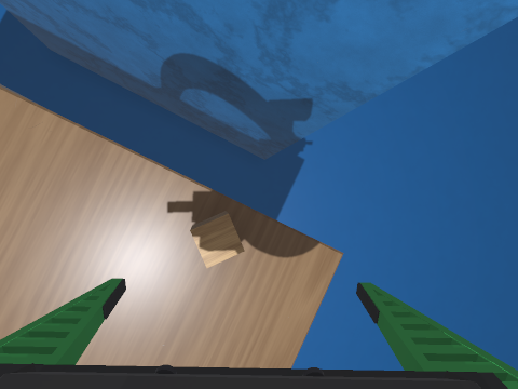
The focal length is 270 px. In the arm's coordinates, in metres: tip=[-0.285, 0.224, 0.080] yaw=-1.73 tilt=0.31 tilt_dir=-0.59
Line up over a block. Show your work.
Block: pixel (216, 239)
Going straight down, the gripper lands at: (226, 245)
Offset right in the picture ≈ -0.008 m
Offset up in the picture ≈ 0.005 m
Picture right, in the arm's axes = (cos(yaw), sin(yaw)) = (cos(-1.73), sin(-1.73)) = (-0.159, -0.987)
Picture up, in the arm's axes = (-sin(yaw), cos(yaw)) = (0.987, -0.159)
Move = offset right × picture right + offset up × picture up = -0.008 × (-0.159, -0.987) + 0.005 × (0.987, -0.159) = (0.006, 0.007) m
New position = tip + move = (-0.285, 0.224) + (0.006, 0.007) = (-0.279, 0.231) m
Distance to move = √(0.006² + 0.007²) = 0.009 m
Lined up to begin with (within 0.02 m)? 0.009 < 0.02, so yes
